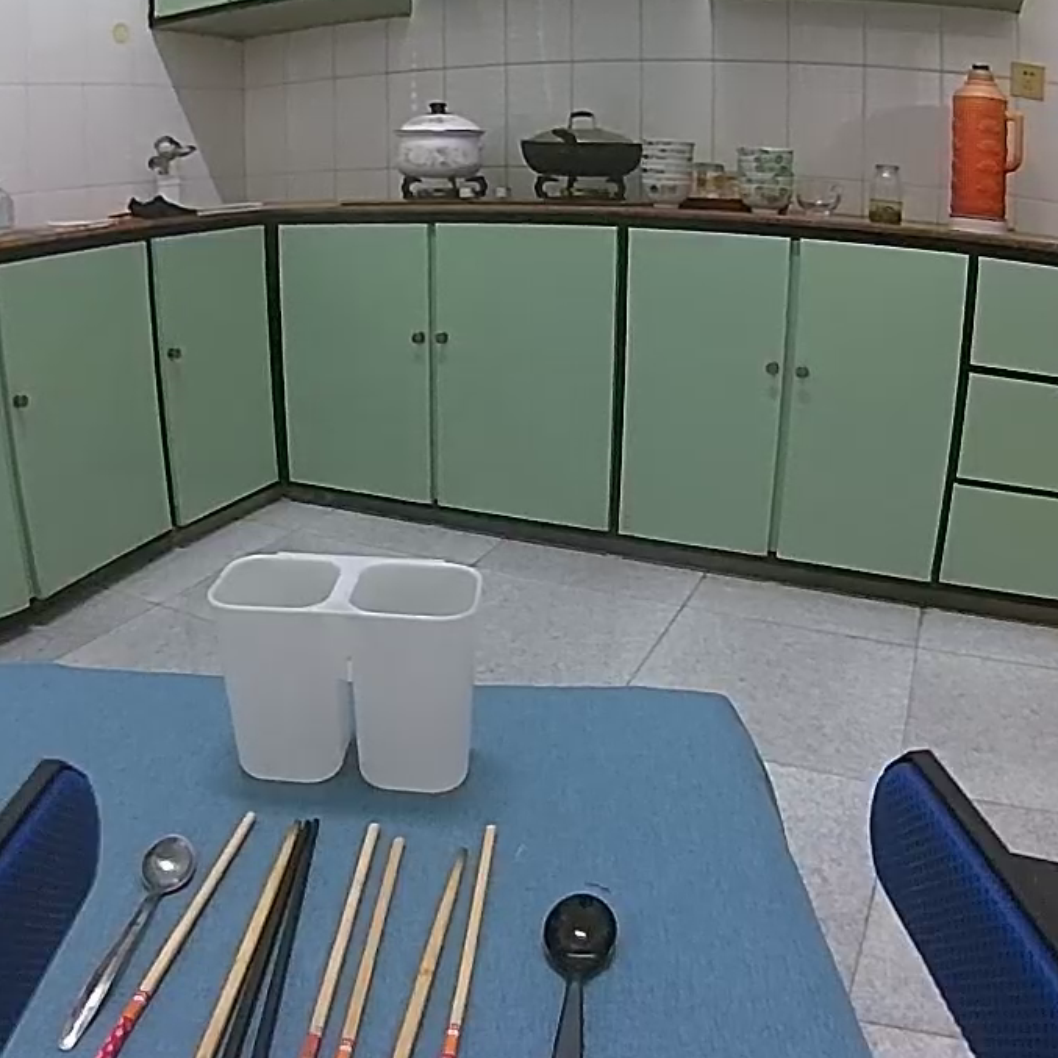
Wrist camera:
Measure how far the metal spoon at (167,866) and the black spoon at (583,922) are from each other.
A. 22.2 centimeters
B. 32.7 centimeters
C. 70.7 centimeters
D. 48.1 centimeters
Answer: A
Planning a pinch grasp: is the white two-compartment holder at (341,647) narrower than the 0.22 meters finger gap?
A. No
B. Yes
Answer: B
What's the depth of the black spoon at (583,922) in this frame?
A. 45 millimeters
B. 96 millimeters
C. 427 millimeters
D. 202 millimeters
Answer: C
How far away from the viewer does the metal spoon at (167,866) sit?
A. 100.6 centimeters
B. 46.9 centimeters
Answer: B
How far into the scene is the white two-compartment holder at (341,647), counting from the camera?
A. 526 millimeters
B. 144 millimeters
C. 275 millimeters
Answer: A
